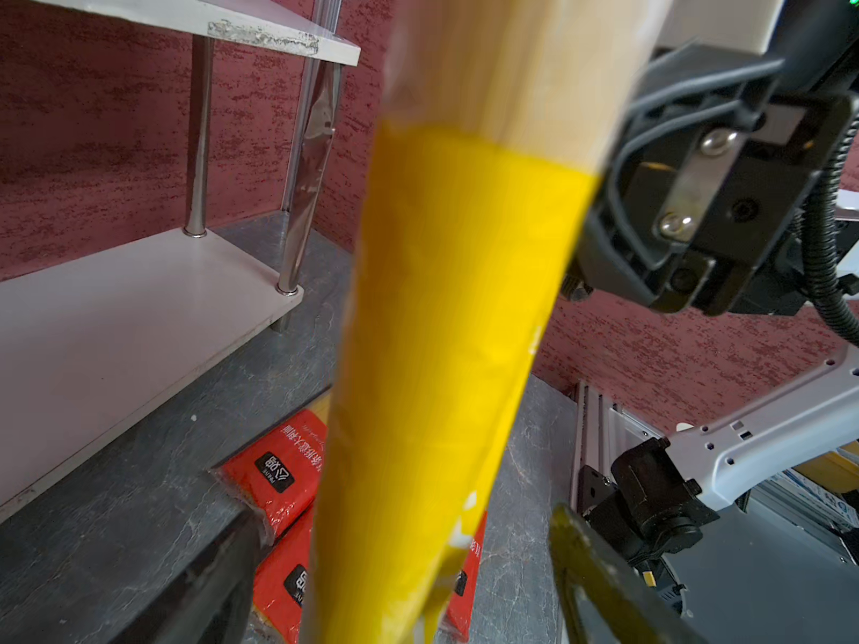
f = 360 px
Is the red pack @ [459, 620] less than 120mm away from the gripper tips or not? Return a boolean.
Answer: false
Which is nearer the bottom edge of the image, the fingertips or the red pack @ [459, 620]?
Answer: the red pack @ [459, 620]
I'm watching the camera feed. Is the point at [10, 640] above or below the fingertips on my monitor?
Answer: below
